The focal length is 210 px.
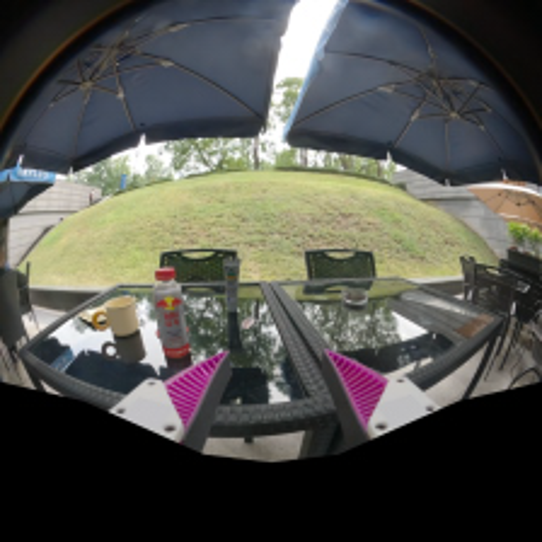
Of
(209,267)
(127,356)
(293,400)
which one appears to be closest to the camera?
(293,400)

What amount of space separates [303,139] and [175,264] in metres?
1.699

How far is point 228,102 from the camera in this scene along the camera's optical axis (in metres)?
1.400

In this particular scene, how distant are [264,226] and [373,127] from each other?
2726 millimetres

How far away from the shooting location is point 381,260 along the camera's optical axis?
3.763 metres

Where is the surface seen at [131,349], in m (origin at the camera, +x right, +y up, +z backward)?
(-0.315, -0.178, -0.374)

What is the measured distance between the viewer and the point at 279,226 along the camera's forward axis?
4019mm

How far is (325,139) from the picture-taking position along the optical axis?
1.843 m

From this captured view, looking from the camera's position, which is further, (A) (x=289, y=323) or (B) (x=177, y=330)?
(A) (x=289, y=323)

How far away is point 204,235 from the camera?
3.717m

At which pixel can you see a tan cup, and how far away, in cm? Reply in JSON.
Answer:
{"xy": [122, 315], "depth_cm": 42.0}

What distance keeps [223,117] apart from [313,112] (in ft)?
2.758

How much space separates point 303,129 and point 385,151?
3.400 ft

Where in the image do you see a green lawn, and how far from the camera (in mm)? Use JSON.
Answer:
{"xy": [267, 223], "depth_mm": 4028}

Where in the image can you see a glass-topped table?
(291, 323)

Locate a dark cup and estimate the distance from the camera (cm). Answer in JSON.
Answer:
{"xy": [124, 347], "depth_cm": 37.7}

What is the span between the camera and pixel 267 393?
11.52 inches

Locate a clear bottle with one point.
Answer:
(170, 318)

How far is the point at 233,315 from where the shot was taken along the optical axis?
612 millimetres

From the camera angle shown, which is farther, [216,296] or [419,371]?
[216,296]

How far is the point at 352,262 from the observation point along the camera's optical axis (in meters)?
1.247

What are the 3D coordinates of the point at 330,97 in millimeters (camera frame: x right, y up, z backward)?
(511, 1499, -1310)
